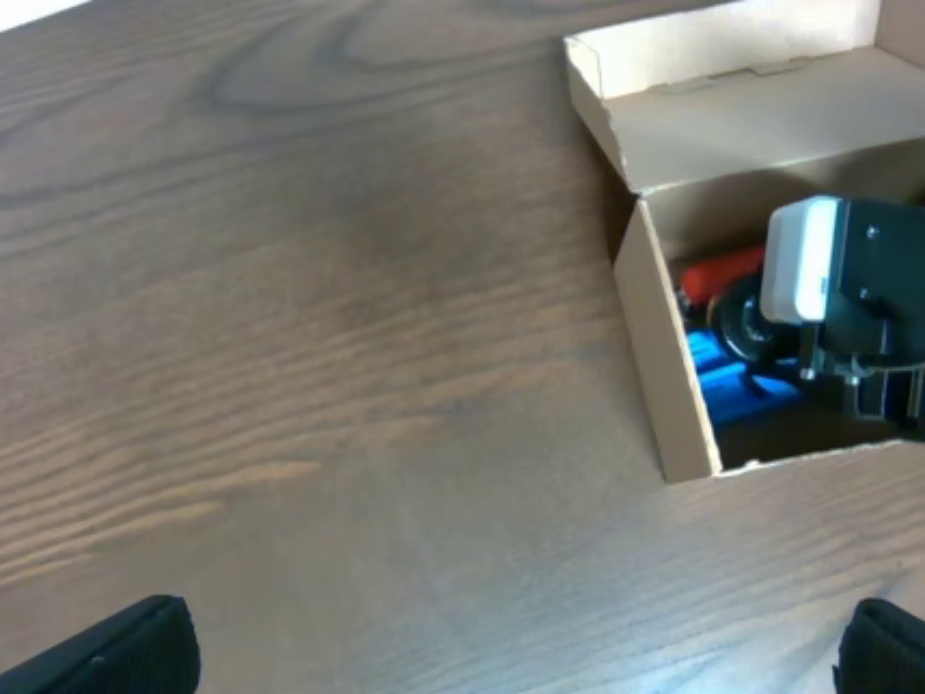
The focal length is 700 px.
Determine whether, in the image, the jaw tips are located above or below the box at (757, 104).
below
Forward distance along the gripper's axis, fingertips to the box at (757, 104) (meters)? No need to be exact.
0.35
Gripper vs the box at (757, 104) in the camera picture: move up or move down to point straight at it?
up
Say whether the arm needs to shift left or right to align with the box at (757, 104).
right
